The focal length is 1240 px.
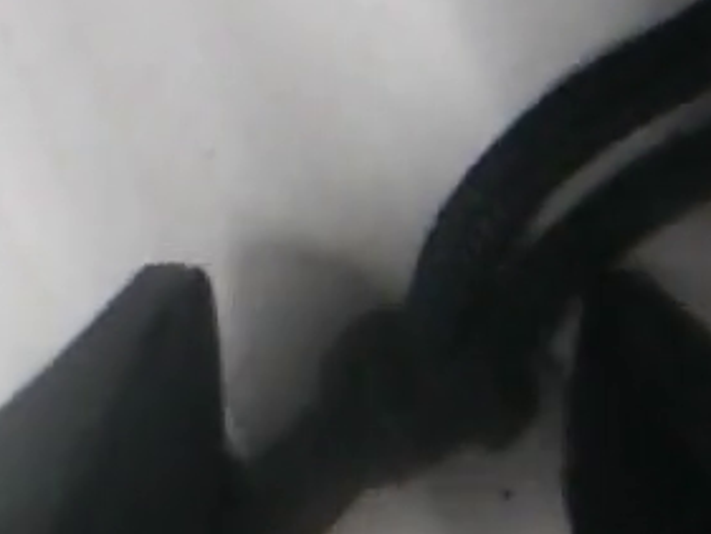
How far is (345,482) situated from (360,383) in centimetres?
1.2

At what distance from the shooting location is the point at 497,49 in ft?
0.405

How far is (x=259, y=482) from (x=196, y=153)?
0.038 meters

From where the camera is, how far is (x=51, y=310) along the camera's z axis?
153mm

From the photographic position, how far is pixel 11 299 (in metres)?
0.155

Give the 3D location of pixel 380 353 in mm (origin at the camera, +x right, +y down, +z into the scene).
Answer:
(3, 9, 136)

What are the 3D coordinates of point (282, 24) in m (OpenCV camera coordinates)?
(-0.008, -0.026, 0.132)

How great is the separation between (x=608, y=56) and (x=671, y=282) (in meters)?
0.023

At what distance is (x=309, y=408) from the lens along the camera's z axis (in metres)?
0.143

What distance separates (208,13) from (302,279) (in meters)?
0.031

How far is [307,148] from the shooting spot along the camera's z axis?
13.5cm

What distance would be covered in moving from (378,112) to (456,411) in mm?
32

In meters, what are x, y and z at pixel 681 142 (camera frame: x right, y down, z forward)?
(0.031, -0.012, 0.119)

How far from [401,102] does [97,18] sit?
0.037 meters

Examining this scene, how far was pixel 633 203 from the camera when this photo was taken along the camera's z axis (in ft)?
0.399

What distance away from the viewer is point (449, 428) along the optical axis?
0.443 ft

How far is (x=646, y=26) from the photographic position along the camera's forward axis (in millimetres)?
117

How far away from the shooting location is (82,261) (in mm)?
149
